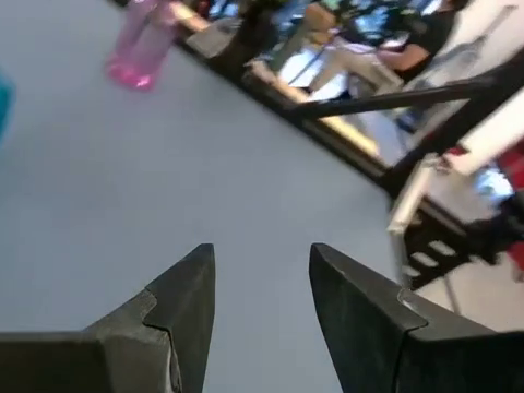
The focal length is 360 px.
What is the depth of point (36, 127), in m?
0.330
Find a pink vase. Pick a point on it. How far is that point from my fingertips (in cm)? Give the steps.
Where the fingertips would meet: at (263, 261), depth ≈ 11.0 cm
Pink vase: at (145, 38), depth ≈ 42.1 cm
Ahead = object depth - fingertip depth = 42.1 - 11.0 = 31.1 cm
Right of the fingertips ≈ -11.1 cm
Down from the fingertips ≈ -21.2 cm
Straight-line distance = √(ahead² + right² + down²) = √(31.1² + (-11.1)² + (-21.2)²) = 39.2 cm
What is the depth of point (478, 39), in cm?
361.0
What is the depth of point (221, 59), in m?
0.595
